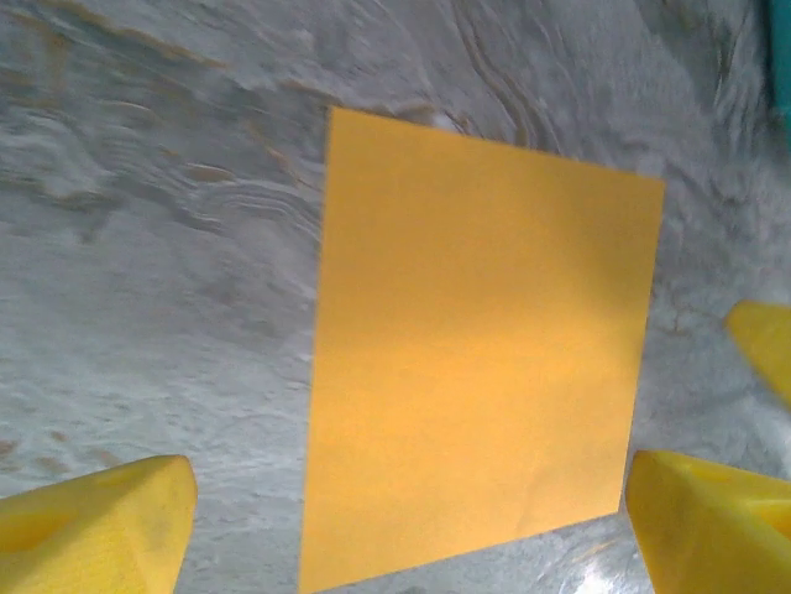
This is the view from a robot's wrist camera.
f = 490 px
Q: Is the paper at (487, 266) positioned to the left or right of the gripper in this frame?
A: Right.
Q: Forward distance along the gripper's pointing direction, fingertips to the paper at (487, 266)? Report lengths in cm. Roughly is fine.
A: 14 centimetres.
